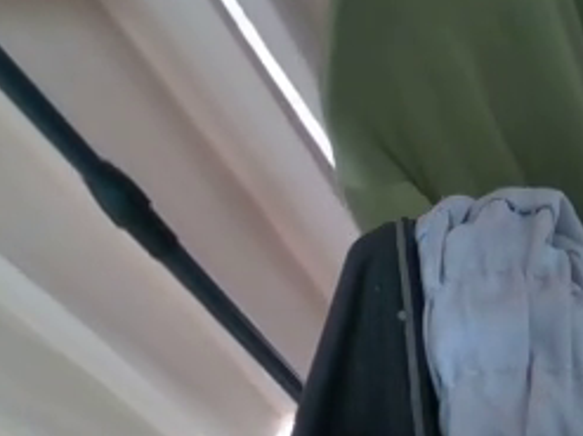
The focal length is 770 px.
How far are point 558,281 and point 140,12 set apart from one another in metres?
0.719

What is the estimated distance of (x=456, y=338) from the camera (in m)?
0.089

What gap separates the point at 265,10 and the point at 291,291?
1.287ft

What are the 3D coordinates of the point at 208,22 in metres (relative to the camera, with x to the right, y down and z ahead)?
(-0.078, -0.189, 0.779)

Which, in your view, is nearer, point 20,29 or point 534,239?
point 534,239

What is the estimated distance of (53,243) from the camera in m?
0.935

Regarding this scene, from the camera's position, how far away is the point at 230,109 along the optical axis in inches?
33.25

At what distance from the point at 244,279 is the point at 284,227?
96 mm

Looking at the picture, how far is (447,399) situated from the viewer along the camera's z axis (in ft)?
0.278

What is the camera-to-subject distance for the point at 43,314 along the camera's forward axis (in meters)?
1.008

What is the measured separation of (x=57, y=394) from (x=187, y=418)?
0.196 m

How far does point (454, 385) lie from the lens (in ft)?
0.276

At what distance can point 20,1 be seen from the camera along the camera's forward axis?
732 millimetres

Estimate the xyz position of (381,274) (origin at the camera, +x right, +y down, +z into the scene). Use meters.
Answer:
(0.013, 0.008, 0.107)

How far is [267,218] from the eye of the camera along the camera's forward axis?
37.01 inches

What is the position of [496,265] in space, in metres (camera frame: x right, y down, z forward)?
(0.027, 0.006, 0.099)

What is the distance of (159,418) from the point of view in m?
1.183

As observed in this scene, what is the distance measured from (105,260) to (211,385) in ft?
0.954

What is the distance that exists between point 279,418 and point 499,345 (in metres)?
1.191
